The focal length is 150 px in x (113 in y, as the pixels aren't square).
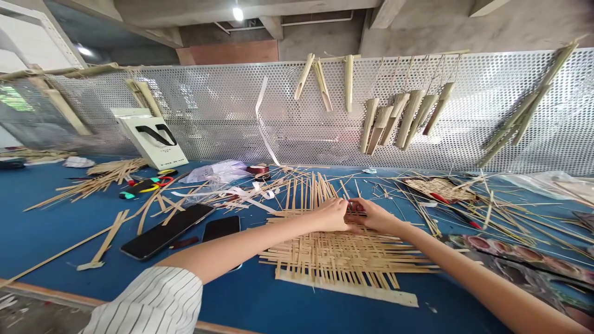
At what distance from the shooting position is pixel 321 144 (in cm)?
70.0

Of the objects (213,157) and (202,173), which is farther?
(213,157)

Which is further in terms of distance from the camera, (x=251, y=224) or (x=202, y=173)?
(x=202, y=173)

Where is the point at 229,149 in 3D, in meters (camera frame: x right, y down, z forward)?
(-0.358, -0.118, 0.744)

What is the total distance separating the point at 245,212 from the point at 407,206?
0.456 meters

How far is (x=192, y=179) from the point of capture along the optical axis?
56.1 centimetres

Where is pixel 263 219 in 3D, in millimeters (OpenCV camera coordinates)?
(-90, 176, 366)

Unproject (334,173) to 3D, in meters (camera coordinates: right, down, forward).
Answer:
(0.149, 0.039, 0.624)

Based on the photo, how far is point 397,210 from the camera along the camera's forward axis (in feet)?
1.319

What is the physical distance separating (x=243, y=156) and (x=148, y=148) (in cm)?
36.8

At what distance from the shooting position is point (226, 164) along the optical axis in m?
0.573

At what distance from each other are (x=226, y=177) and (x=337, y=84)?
59.4 cm

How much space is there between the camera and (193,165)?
75.7 cm

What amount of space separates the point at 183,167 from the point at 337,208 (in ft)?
2.607

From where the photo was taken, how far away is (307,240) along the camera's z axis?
1.005 feet

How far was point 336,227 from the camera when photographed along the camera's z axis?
0.294 m

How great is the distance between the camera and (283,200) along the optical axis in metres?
0.440

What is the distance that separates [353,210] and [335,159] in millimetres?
365

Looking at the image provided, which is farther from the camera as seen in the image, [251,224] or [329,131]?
[329,131]

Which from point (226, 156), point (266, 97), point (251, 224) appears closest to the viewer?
point (251, 224)

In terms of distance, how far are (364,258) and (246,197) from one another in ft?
1.162

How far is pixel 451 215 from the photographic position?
0.383 meters

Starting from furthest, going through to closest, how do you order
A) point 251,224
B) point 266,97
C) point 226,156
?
point 226,156 > point 266,97 > point 251,224
